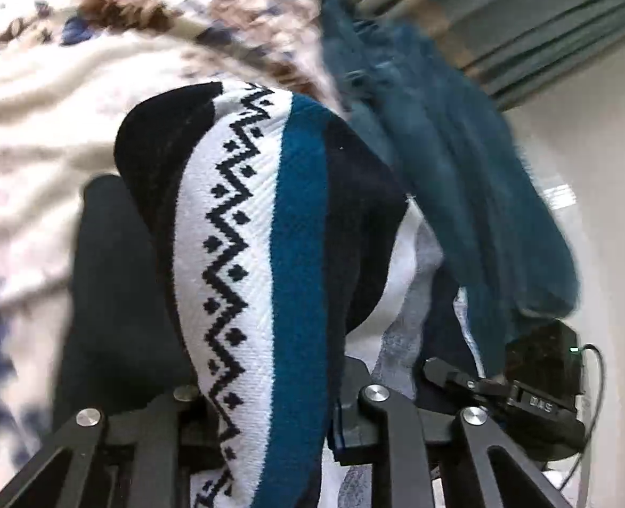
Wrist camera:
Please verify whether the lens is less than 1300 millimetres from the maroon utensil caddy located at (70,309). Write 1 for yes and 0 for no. Maroon utensil caddy not visible.
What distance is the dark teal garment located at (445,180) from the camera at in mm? About 549 millimetres.
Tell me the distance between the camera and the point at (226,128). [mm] About 69 millimetres.
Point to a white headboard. Not in view.
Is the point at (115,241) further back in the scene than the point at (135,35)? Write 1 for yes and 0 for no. 0
